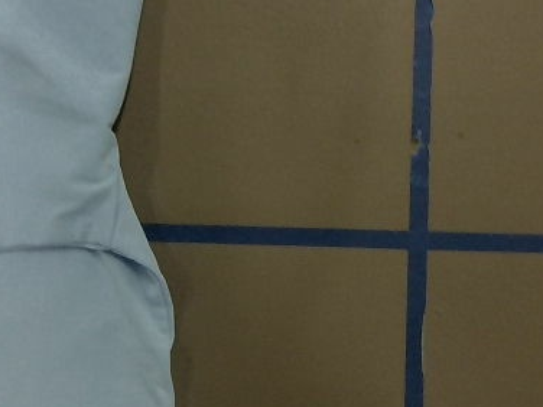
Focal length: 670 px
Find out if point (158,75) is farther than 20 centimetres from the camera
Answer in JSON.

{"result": true}

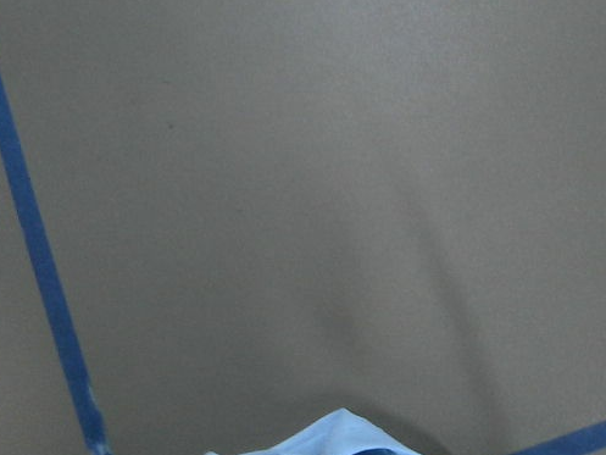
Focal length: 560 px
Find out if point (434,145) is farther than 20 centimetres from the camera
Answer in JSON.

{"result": true}

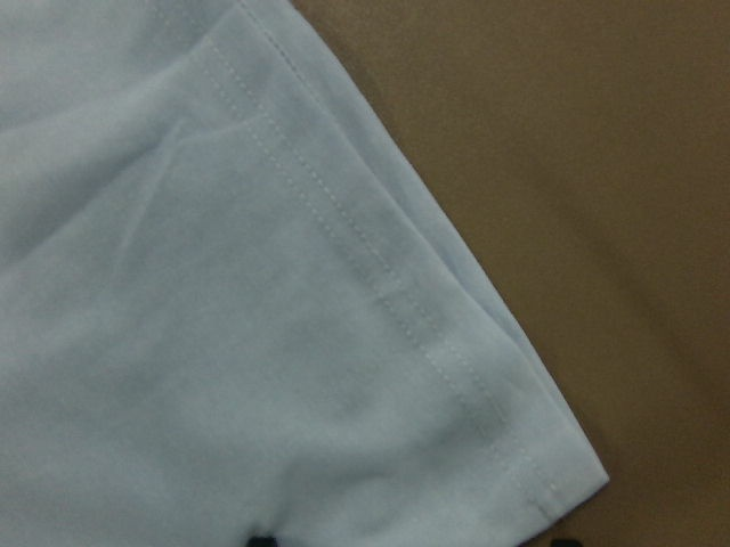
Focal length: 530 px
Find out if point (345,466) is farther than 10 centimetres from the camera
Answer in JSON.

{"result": true}

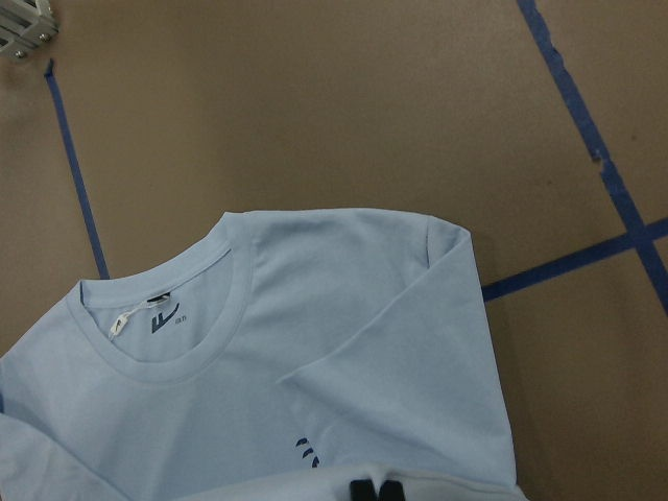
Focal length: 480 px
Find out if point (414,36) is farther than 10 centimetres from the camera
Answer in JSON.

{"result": true}

